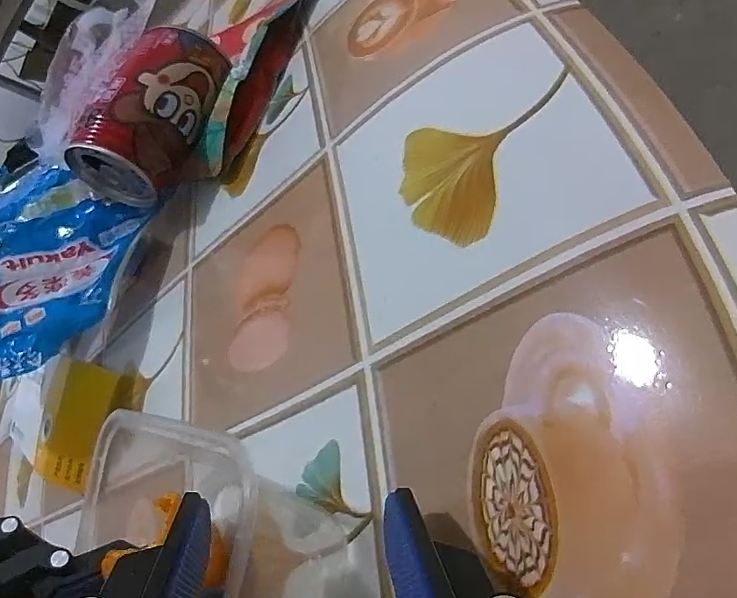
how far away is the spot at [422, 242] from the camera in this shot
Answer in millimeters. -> 162 millimeters.
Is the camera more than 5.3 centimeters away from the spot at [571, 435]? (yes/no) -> Yes.
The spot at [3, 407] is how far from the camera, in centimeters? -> 45.3 centimeters.
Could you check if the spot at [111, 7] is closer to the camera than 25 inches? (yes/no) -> Yes.
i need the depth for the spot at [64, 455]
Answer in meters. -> 0.253 meters.
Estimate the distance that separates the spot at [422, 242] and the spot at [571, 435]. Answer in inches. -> 2.9 inches.
